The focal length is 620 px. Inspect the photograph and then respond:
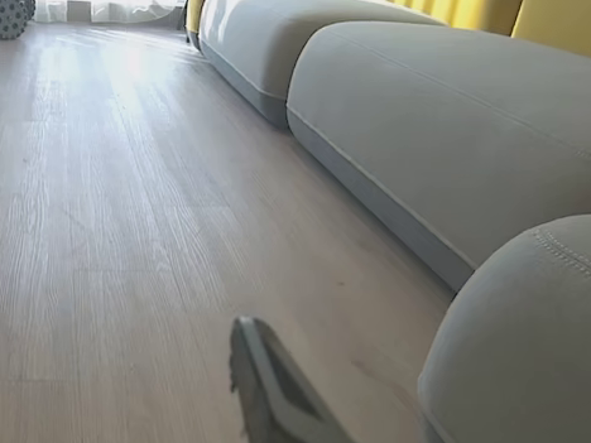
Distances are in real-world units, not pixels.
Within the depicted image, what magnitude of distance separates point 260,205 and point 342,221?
187 mm

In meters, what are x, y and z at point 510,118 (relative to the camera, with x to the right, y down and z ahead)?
(0.317, -0.156, 1.078)

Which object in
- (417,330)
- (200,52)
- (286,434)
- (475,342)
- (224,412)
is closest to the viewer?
(286,434)

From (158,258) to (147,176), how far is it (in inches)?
17.39

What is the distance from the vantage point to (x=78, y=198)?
1.352m

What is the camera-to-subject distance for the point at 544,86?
3.804ft

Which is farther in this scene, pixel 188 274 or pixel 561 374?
pixel 188 274

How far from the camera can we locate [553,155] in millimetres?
986

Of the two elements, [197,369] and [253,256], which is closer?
[197,369]

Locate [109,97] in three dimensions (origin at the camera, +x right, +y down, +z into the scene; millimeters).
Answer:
(-671, -460, 2217)

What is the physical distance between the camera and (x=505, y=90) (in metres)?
1.150

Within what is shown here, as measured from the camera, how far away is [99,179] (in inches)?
57.87

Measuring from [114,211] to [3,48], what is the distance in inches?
77.40

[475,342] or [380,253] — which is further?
[380,253]

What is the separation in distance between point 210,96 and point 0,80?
2.680 ft

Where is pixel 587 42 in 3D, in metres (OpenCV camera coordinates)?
(0.674, -0.424, 1.721)

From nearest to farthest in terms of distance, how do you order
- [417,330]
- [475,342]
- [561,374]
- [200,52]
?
[561,374] → [475,342] → [417,330] → [200,52]

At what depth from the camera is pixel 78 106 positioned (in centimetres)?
204.3

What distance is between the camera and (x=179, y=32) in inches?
153.62

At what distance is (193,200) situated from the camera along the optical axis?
1455mm

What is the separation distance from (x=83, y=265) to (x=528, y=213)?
0.713 meters

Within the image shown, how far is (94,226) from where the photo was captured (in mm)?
1242

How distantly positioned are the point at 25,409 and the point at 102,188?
0.782 meters
